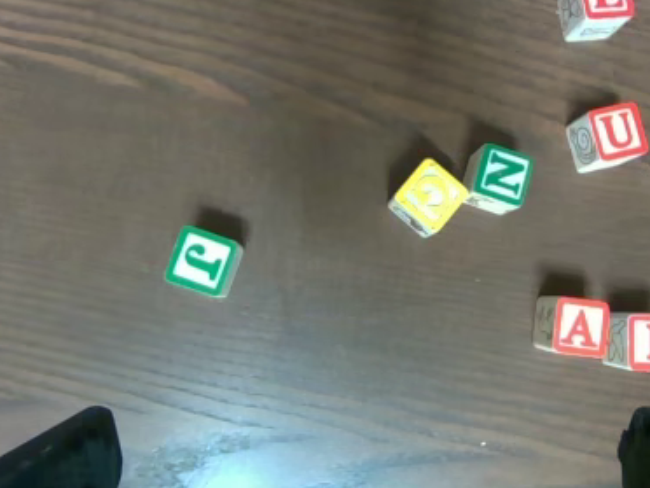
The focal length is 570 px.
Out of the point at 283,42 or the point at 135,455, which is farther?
the point at 283,42

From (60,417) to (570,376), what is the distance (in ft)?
0.944

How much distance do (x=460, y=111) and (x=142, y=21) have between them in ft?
0.638

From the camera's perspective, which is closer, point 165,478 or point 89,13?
point 165,478

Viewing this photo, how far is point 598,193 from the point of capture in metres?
0.334

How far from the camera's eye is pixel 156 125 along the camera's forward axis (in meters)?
0.333

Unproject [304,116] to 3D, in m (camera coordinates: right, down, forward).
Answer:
(-0.011, -0.075, 0.335)

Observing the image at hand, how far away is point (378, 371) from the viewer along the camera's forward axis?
1.057 feet

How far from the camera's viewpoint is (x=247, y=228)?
32.8cm

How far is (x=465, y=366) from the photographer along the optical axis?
0.323m

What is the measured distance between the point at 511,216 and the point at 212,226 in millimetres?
175

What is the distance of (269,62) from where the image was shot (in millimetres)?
337

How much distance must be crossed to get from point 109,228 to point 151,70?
0.094 m

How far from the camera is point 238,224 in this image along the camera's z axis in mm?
328

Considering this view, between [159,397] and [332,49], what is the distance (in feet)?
0.731

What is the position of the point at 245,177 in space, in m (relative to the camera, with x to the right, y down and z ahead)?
(-0.045, -0.038, 0.331)

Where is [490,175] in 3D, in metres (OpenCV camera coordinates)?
(0.090, -0.037, 0.303)

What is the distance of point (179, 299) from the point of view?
324 mm

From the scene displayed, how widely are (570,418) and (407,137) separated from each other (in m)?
0.191

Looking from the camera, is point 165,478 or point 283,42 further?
point 283,42

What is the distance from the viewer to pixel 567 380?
0.323m
